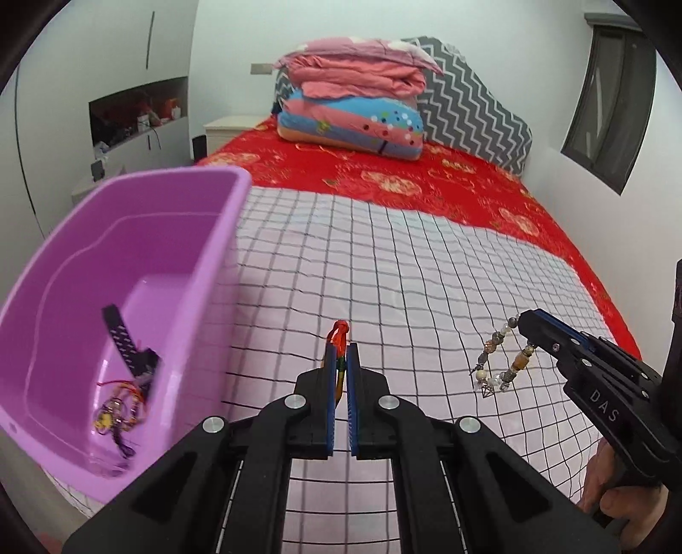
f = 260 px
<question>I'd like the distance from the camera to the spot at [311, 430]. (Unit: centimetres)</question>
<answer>7.0 centimetres.</answer>
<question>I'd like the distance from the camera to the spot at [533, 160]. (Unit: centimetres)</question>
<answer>144.0 centimetres.</answer>
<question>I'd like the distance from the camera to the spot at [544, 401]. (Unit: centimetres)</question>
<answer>32.0 centimetres.</answer>
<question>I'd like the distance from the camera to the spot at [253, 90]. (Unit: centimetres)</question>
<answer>147.6 centimetres.</answer>
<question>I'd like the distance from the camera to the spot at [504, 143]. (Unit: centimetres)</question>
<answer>136.6 centimetres.</answer>
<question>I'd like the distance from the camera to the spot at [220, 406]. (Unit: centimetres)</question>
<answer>24.9 centimetres.</answer>
